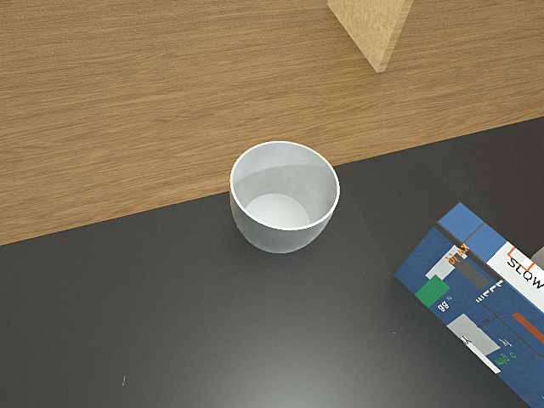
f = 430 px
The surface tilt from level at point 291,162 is 85°.
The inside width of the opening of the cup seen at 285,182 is 3.1 inches.
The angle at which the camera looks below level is 55°.
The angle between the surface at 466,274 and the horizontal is 90°.
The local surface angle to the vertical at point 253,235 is 8°.
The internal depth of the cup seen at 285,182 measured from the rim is 2.1 inches.
